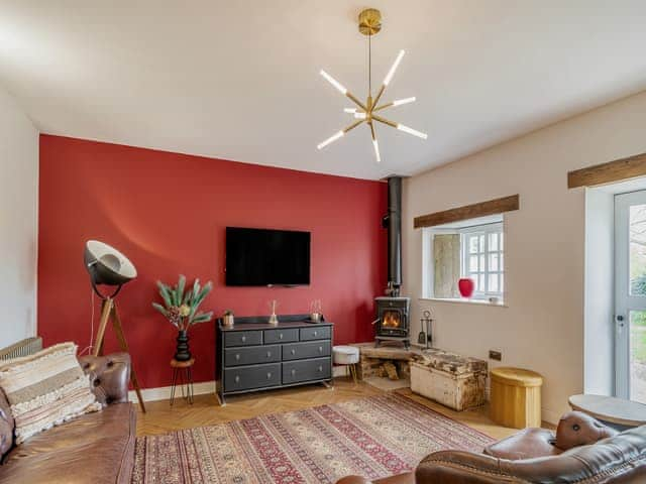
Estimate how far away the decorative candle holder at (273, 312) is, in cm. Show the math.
Endpoints: (273, 299), (273, 325)
Real size ~ 31.9 cm
Apparent size = 325 - 299 = 26 px
Focal length ~ 380 px
Distance = focal length * real size / apparent size = 380 * 31.9 / 26 = 466.2 cm
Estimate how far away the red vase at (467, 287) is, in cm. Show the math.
Endpoints: (466, 277), (466, 298)
Real size ~ 26.1 cm
Apparent size = 298 - 277 = 21 px
Distance = focal length * real size / apparent size = 380 * 26.1 / 21 = 472.3 cm
